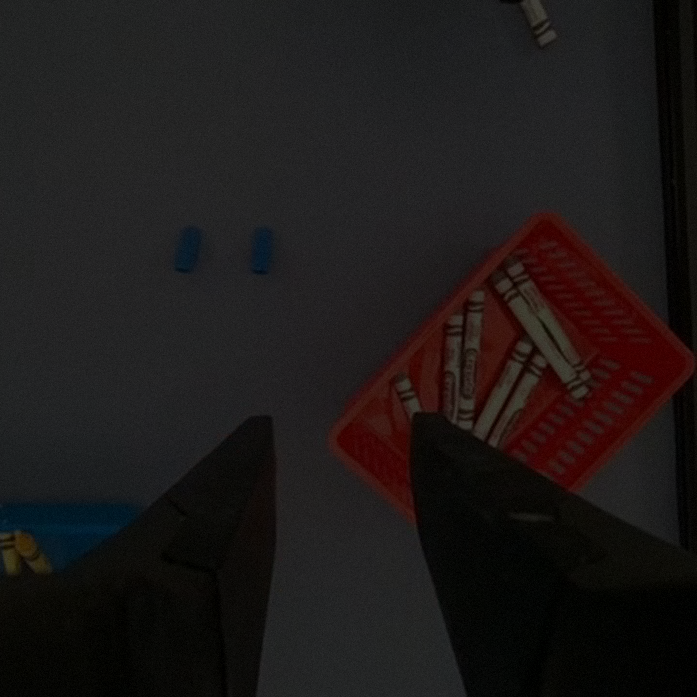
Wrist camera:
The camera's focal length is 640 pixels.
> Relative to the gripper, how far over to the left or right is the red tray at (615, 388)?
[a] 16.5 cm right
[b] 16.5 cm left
a
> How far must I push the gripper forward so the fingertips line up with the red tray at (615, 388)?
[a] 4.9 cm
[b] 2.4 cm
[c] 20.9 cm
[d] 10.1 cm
c
